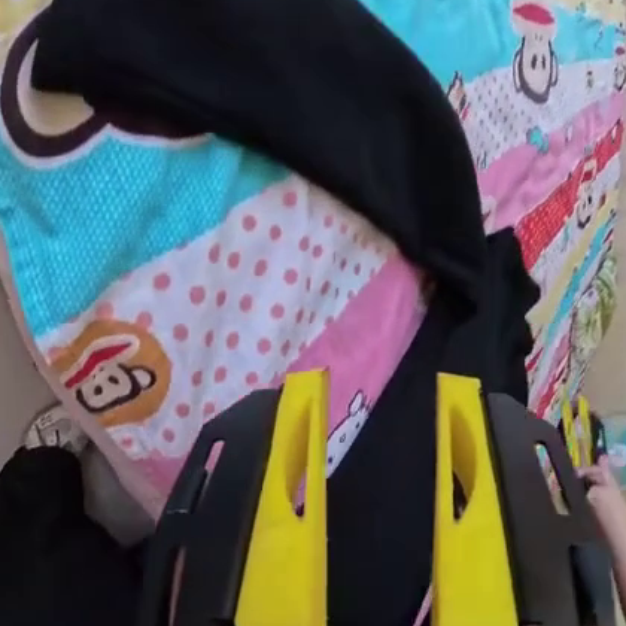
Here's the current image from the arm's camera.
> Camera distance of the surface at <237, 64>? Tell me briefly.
Looks like 208 mm.
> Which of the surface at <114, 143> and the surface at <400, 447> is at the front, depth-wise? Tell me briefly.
The surface at <114, 143>, it seems.
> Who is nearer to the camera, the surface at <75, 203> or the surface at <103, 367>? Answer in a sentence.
The surface at <75, 203> is nearer the lens.
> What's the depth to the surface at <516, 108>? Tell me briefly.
529 mm, roughly.
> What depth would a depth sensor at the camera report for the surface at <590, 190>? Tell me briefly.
Somewhere near 1006 mm.
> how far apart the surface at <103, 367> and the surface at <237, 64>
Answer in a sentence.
The distance is about 179 mm.
